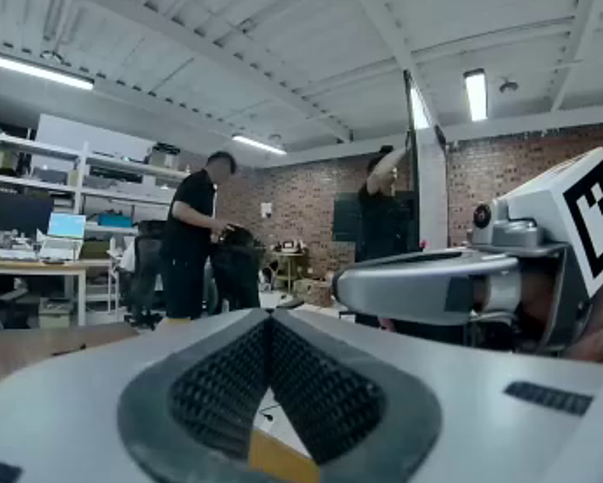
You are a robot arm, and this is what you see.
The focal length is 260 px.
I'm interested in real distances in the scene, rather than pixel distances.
Between the point at (191, 263) and the point at (303, 172), the distance is 3.89 meters.
The camera depth at the point at (360, 126) is 4.27 meters.
From where the picture was taken, the point at (303, 172) is about 5.18 meters away.
Between the point at (191, 263) and the point at (74, 114), the nearer to the camera turns out to be the point at (191, 263).
The camera sees the point at (130, 254) at a depth of 2.23 meters.
The z-distance from the camera to the point at (180, 210) is 1.61 meters.
The point at (479, 11) lies at roughly 1.45 meters from the camera.
